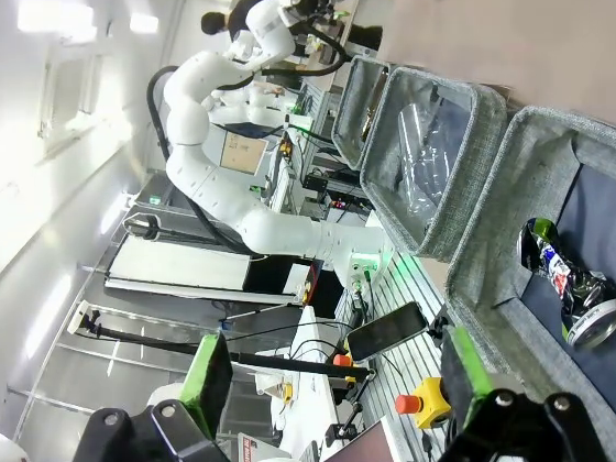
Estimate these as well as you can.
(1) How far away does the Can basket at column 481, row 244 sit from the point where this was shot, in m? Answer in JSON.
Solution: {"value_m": 0.397}
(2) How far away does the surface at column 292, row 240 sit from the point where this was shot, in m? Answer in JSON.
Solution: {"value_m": 1.043}
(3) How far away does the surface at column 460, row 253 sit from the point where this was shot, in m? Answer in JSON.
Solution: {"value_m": 0.397}
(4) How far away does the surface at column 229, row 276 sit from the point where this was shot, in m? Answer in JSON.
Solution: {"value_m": 4.031}
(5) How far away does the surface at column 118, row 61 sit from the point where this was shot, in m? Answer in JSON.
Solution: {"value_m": 3.416}
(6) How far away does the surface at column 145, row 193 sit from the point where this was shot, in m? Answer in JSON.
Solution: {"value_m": 5.180}
